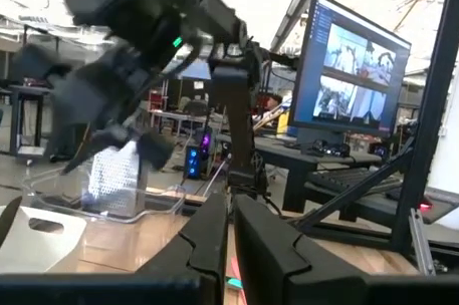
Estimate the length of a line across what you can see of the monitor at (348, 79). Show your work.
Actual size: about 36.5 cm
Opposite edges: (338, 131), (362, 17)
Size in pixels = sqrt((362 - 338)^2 + (131 - 17)^2) = 116 px
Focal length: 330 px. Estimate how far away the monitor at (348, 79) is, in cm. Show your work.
Distance = focal length * actual size / size in pixels = 330 * 36.5 / 116 = 103.8 cm
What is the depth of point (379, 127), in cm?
120.3
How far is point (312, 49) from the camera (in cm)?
91.1
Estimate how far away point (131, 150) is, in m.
0.66
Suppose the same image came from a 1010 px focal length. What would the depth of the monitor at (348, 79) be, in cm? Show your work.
Distance = focal length * actual size / size in pixels = 1010 * 36.5 / 116 = 317.8 cm
